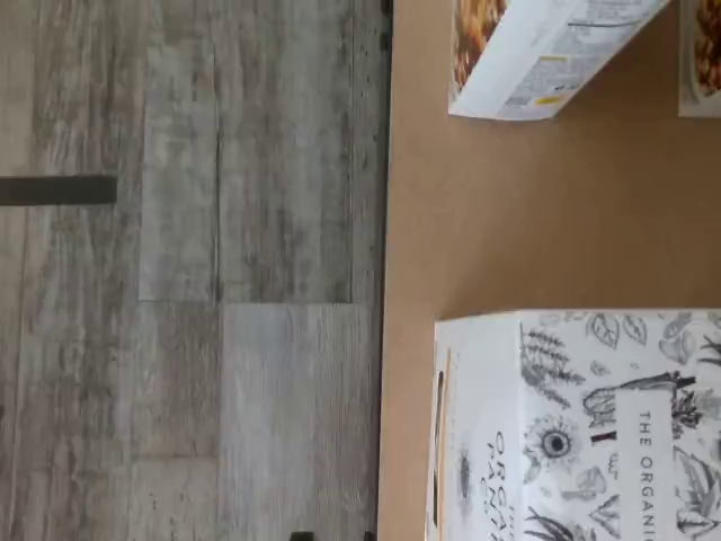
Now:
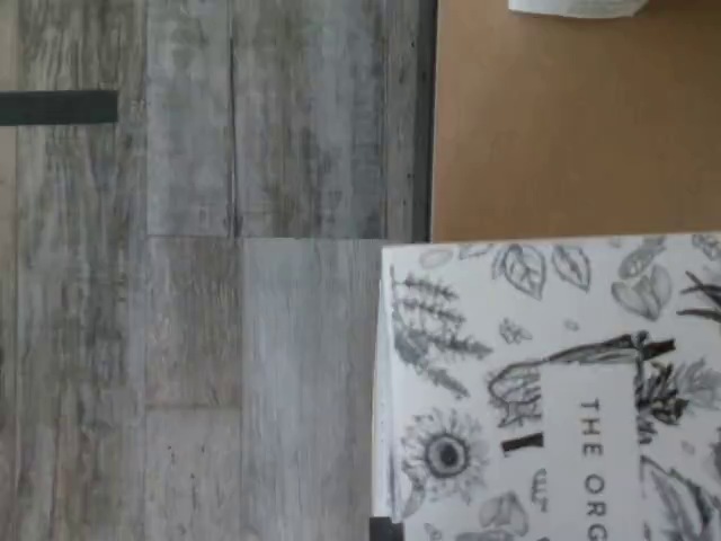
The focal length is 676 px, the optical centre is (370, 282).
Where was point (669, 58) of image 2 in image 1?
[583, 152]
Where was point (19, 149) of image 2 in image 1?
[28, 226]
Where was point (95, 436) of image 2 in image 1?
[84, 484]
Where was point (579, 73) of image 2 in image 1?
[508, 165]
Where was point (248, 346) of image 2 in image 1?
[226, 401]
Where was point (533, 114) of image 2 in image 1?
[470, 198]
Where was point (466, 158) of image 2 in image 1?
[414, 234]
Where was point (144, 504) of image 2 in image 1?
out of view
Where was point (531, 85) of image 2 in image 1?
[467, 174]
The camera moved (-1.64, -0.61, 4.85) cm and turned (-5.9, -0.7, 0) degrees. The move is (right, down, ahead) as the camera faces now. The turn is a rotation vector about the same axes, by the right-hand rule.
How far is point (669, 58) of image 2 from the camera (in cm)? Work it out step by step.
In image 1: (583, 152)
Lens distortion: small
Without the rotation = (583, 152) rotated by (5.9, 0.7, 0) degrees = (598, 77)
Parallax in x = 598 - 669 = -71 px
Pixels from centre = 598 - 370 = 228 px
Depth = (focal length × move right - pixels from centre × move ahead) / parallax = (676 × (-1.64) - 228 × 4.85) / (-71) = (-1108.64 - 1105.8) / (-71) = -2214.44 / (-71) = 31.2 cm
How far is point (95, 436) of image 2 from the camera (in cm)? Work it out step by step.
In image 1: (84, 484)
Lens distortion: small
Without the rotation = (84, 484) rotated by (5.9, 0.7, 0) degrees = (101, 409)
Parallax in y = 409 - 436 = -27 px
Pixels from centre = 409 - 282 = 127 px
Depth = (focal length × move down - pixels from centre × move ahead) / parallax = (676 × (-0.61) - 127 × 4.85) / (-27) = (-412.36 - 615.95) / (-27) = -1028.31 / (-27) = 38.1 cm
